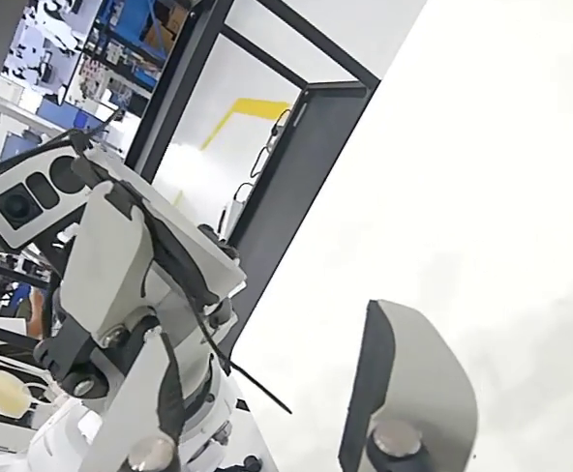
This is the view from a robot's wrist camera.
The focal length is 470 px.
### Can you tell how far point <572, 200> is from the camera?
Approximately 31.2cm.

### For this image, is point <295, 409> less than 20cm away from the camera? True or false?
False

### Is the camera closer to point <374, 420> than to point <512, 345>? True or false?
True

### depth of point <531, 319>
I'd say 29.5cm.

### How far back from the lens is point <550, 379>?
26.6cm or so.

### how far point <295, 409> from point <531, 319>
About 25.1cm.

